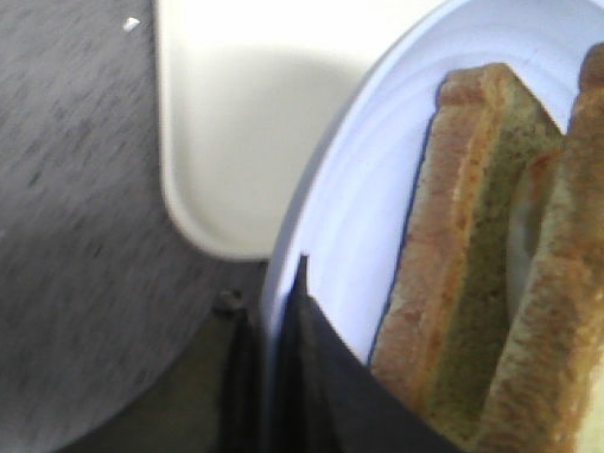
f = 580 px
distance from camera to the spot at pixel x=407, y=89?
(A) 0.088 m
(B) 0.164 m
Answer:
(B) 0.164 m
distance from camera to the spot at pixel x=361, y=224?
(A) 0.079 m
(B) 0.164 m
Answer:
(B) 0.164 m
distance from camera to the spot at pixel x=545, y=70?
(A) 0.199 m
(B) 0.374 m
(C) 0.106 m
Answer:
(A) 0.199 m
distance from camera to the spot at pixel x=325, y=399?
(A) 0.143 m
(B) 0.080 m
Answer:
(B) 0.080 m
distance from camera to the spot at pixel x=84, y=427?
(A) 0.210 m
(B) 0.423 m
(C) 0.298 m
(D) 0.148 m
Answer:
(A) 0.210 m
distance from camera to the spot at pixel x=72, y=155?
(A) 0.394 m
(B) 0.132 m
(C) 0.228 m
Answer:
(C) 0.228 m
